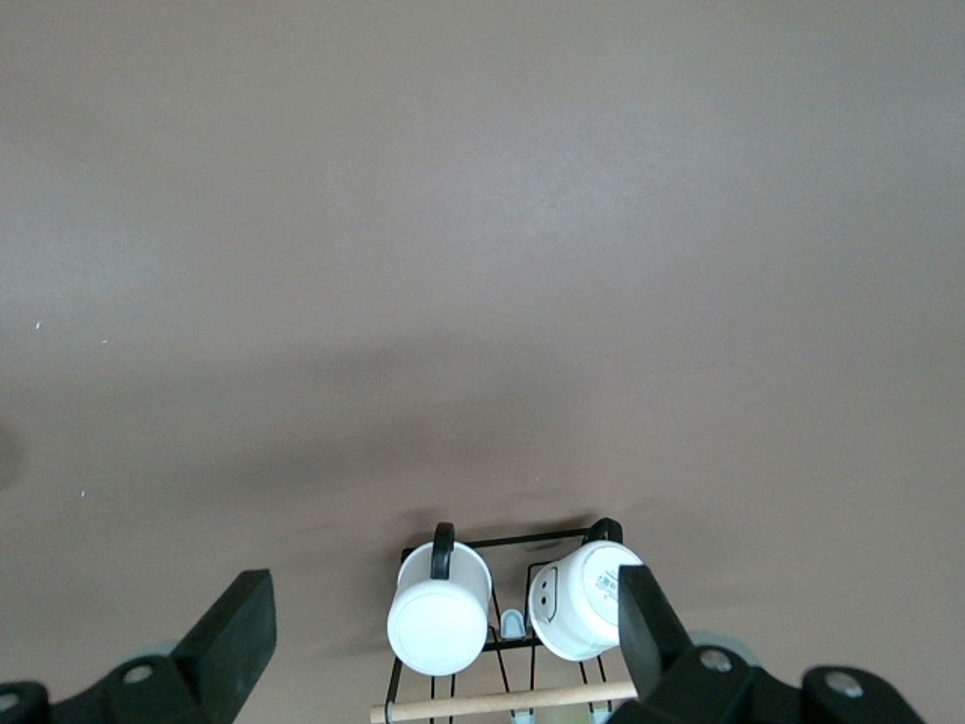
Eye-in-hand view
In the photo, the mug rack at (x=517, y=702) is found to the right of the gripper.
Per the wrist feed, pointing the jaws at the cup at (x=441, y=604) needs a move down.
Measured sideways from the fingers, the position of the cup at (x=441, y=604) is 2.5 cm left.
The distance from the camera to the mug rack is 51.9 cm.
The axial distance from the jaws to the cup at (x=441, y=604) is 31.9 cm.
